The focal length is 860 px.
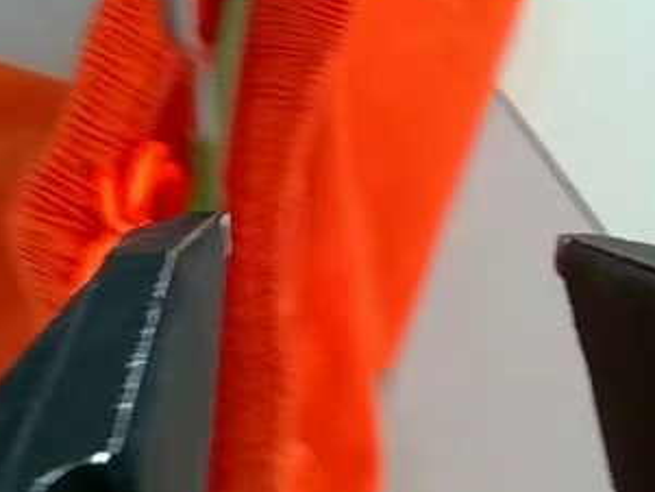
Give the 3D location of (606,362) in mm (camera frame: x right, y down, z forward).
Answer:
(29, 12, 90)

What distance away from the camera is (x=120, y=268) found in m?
0.076

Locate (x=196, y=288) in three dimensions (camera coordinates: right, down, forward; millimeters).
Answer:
(-12, 4, 81)

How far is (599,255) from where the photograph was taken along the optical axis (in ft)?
0.302

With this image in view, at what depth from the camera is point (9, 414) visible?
0.207 feet

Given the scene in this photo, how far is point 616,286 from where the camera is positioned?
0.282ft

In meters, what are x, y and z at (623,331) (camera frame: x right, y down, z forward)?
(0.029, 0.008, 0.084)

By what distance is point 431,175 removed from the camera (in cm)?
29.5

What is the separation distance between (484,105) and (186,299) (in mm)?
254

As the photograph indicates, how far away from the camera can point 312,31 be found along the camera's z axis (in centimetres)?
17.6

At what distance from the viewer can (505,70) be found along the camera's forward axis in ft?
1.193

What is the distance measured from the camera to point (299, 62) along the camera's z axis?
0.175 m

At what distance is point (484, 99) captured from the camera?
1.029 feet
